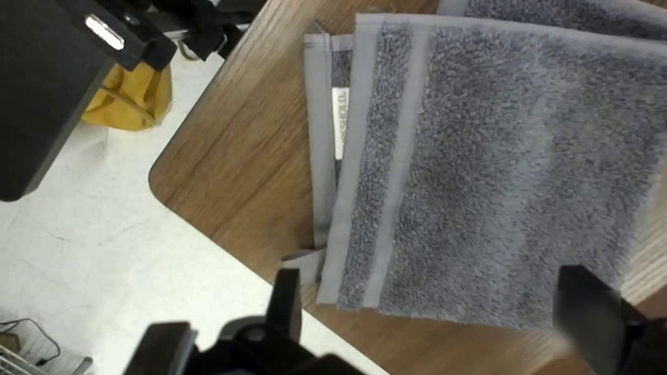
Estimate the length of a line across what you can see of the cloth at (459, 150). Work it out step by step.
True span ~ 15.7 cm
Endpoints: (347, 135), (657, 179)
Apparent span = sqrt((657 - 347)**2 + (179 - 135)**2) = 313 px
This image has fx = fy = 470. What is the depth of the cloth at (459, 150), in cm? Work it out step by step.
Distance from the camera = focal length * true span / apparent span = 470 * 15.7 / 313 = 23.6 cm
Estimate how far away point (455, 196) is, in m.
0.262
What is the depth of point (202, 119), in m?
0.287
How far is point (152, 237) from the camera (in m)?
1.238
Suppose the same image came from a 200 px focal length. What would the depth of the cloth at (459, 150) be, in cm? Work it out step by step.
Distance from the camera = focal length * true span / apparent span = 200 * 15.7 / 313 = 10.0 cm
